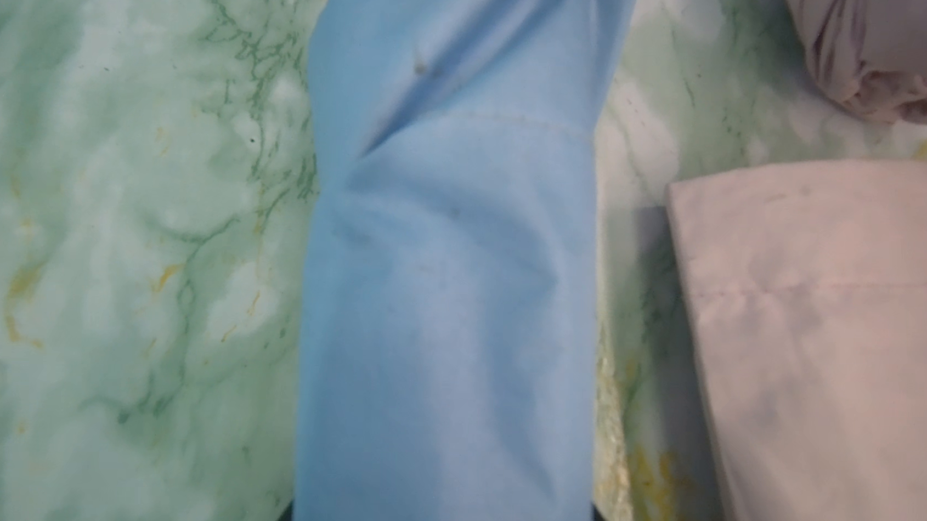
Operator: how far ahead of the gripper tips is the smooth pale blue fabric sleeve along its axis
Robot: 20 mm more.
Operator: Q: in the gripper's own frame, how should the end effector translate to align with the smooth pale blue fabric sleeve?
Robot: Move 6 mm right and 89 mm up to align with the smooth pale blue fabric sleeve.
